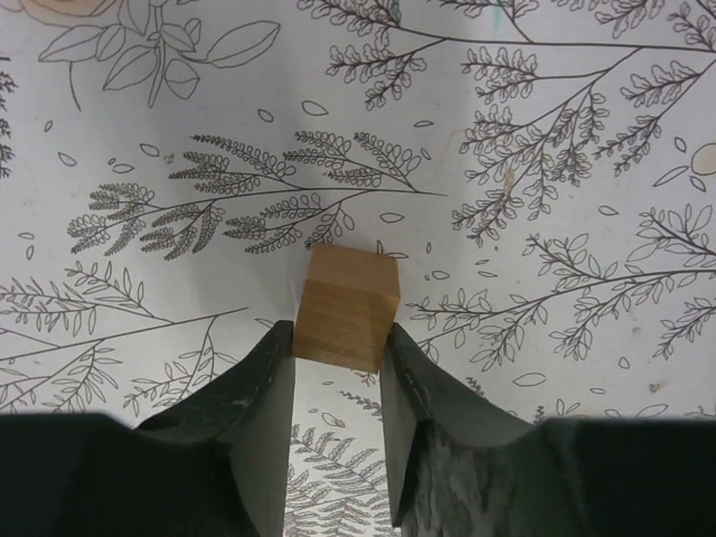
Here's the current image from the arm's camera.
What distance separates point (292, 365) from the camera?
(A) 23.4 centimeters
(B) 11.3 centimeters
B
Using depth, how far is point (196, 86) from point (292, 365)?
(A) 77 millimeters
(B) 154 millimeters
A
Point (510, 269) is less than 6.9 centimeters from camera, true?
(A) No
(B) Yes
A
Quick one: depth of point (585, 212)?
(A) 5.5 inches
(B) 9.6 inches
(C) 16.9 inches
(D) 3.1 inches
A
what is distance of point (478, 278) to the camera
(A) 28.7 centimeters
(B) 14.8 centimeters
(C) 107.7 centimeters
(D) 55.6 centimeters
B
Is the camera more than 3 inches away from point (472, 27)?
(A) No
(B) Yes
B
